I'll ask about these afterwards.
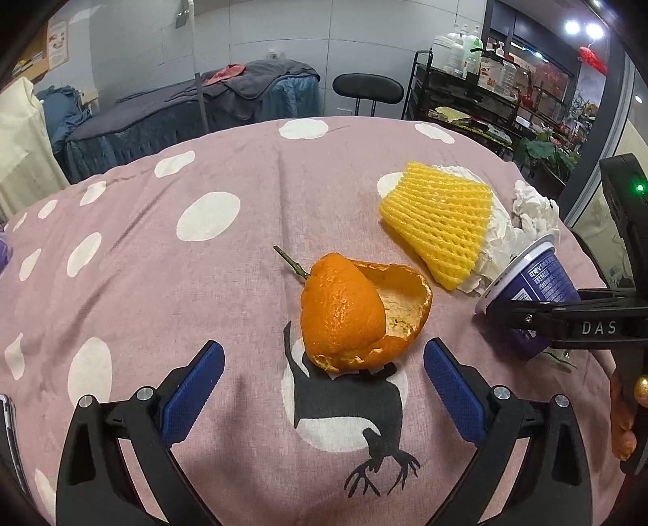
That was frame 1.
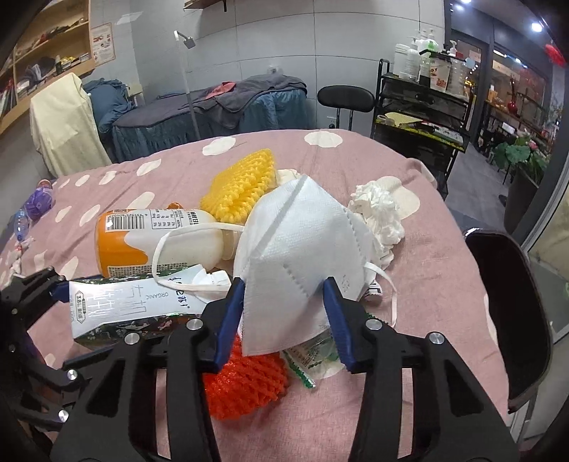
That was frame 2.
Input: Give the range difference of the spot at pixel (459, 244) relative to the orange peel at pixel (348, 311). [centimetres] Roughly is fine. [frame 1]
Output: 5 centimetres
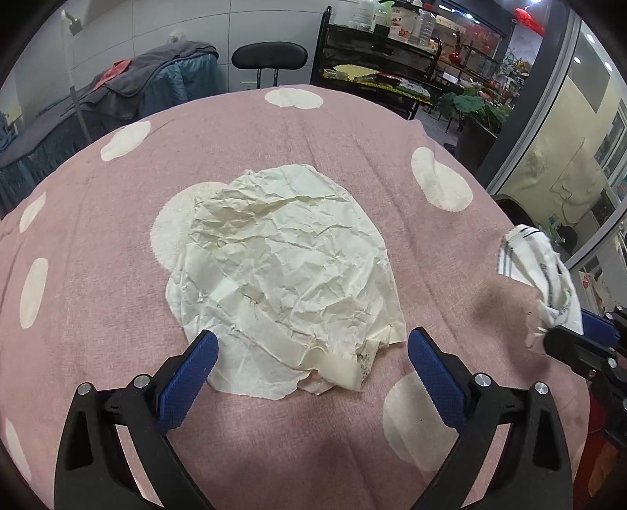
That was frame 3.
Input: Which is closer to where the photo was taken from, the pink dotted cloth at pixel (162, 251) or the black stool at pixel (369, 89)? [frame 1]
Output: the pink dotted cloth
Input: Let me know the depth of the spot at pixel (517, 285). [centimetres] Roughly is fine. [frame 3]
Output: 14 centimetres
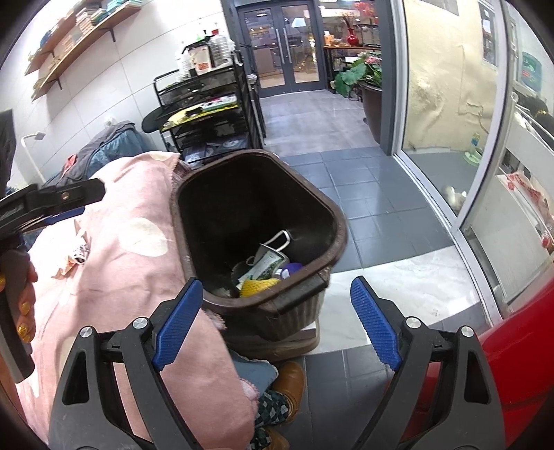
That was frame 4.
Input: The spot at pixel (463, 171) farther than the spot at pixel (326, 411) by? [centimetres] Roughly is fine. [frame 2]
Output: 184 centimetres
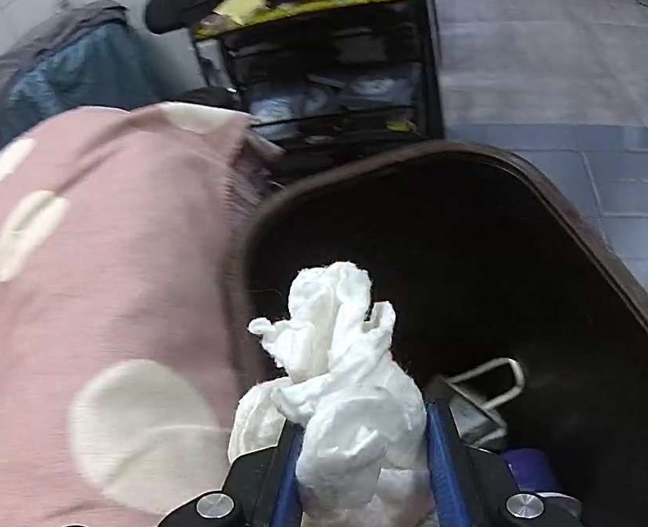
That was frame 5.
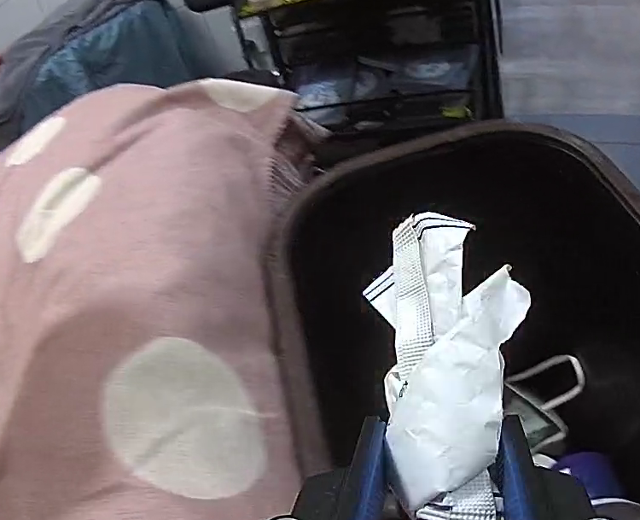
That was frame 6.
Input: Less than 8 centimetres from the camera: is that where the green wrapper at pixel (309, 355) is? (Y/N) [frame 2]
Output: N
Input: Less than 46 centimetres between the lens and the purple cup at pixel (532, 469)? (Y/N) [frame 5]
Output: Y
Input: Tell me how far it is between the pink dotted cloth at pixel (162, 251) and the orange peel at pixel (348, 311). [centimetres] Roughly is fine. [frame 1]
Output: 18 centimetres
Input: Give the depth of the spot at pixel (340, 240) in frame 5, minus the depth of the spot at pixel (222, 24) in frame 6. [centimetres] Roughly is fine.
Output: -98 centimetres
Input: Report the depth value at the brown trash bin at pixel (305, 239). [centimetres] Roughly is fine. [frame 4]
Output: 41 centimetres
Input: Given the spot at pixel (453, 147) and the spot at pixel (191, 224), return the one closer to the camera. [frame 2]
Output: the spot at pixel (191, 224)
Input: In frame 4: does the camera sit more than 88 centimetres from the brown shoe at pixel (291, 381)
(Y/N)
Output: N
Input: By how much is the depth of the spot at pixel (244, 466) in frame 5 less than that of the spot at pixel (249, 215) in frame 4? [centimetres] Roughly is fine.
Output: 42 centimetres
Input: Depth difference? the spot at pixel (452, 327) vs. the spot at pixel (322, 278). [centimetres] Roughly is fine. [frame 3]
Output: 3 centimetres
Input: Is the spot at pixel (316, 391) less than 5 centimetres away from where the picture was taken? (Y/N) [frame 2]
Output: N
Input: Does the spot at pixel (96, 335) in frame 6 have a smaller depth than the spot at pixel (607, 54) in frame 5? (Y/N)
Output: Y
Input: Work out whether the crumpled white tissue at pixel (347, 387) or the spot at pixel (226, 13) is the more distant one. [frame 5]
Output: the spot at pixel (226, 13)
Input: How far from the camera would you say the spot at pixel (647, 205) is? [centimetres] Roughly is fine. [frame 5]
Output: 108 centimetres
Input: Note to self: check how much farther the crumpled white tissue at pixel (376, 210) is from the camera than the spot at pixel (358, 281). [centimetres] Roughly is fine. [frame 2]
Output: 5 centimetres
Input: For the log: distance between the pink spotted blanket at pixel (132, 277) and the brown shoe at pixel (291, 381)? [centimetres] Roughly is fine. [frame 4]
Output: 64 centimetres
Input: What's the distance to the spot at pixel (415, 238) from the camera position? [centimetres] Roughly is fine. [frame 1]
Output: 17 centimetres
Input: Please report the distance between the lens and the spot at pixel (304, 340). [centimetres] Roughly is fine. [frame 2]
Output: 13 centimetres
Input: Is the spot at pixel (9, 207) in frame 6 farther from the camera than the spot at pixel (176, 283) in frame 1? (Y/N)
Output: Y
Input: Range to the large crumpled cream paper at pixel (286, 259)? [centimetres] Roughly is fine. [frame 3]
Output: 12 centimetres
